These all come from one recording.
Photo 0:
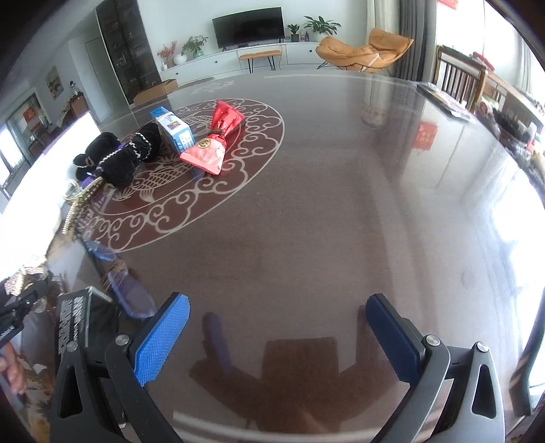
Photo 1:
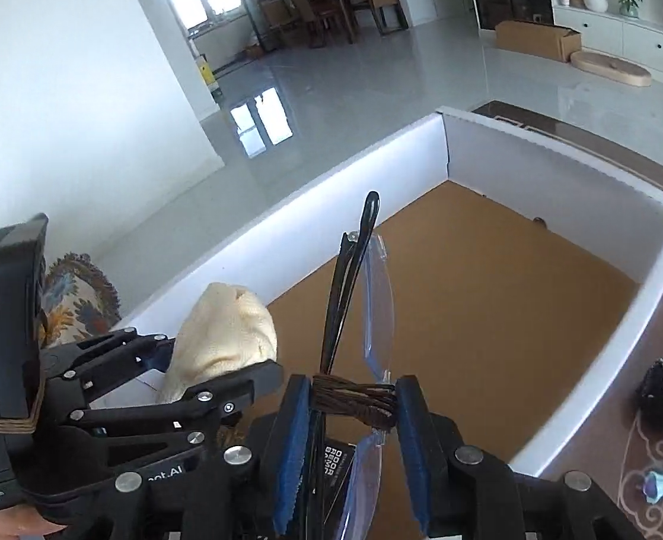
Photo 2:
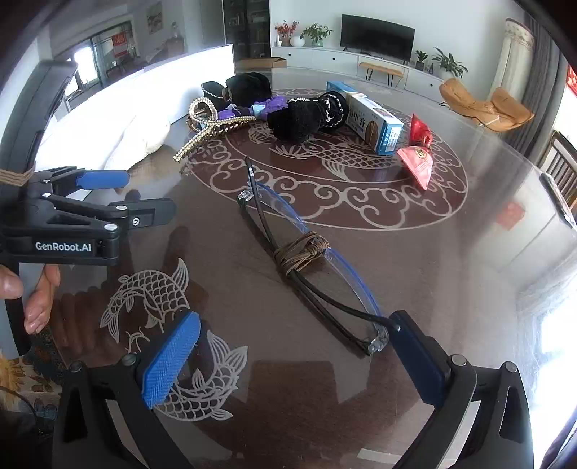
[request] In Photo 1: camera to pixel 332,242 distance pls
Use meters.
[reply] 0.381 meters
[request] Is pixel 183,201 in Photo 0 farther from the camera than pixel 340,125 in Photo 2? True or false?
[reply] false
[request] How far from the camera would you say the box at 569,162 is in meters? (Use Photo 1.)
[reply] 0.272 meters
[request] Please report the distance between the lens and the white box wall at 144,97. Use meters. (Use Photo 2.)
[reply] 0.184 meters
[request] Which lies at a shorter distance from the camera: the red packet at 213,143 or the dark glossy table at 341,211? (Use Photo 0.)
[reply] the dark glossy table
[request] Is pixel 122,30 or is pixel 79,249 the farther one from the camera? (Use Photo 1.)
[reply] pixel 79,249
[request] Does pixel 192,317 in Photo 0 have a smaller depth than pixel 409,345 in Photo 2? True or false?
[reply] false
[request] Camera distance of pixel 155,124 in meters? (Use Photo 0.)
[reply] 0.208 meters
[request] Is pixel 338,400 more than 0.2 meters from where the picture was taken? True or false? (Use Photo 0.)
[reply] false
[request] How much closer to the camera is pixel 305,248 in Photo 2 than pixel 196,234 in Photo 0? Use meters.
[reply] 0.029 meters
